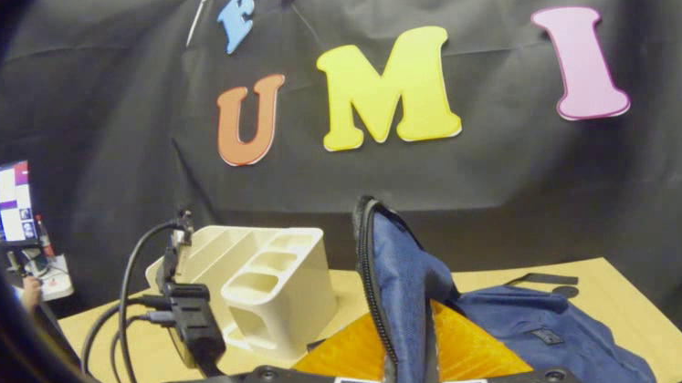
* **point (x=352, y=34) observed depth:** 0.698 m
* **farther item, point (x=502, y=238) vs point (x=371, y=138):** point (x=371, y=138)
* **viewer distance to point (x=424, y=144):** 0.621 m
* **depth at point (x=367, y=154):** 0.701 m
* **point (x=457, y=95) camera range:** 0.567 m
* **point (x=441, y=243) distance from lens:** 0.625 m
